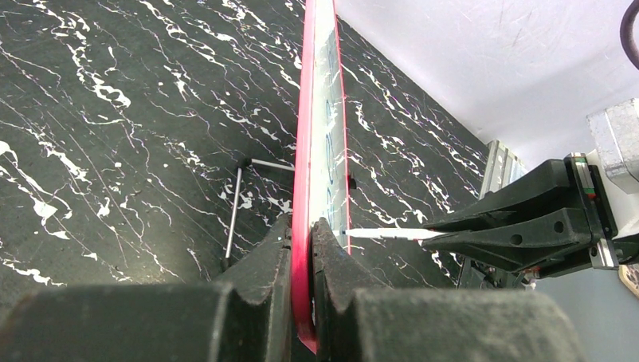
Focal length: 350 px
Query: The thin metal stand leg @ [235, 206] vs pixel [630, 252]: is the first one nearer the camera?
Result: no
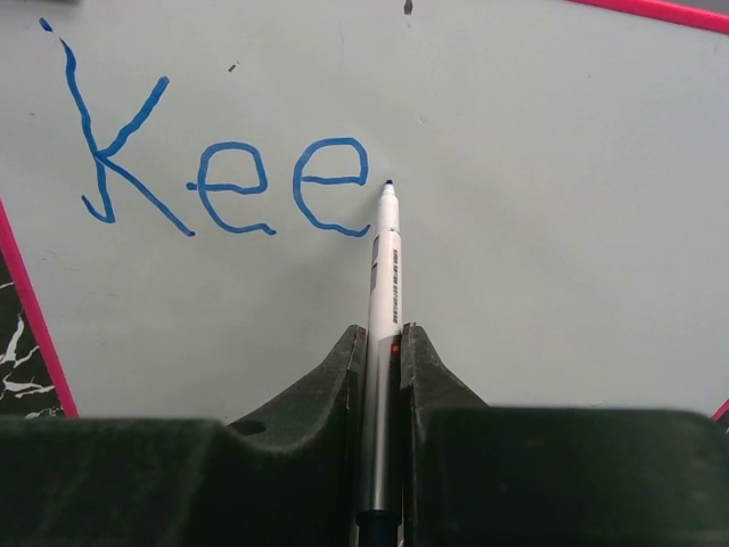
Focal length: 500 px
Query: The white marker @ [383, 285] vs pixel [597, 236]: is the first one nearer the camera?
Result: yes
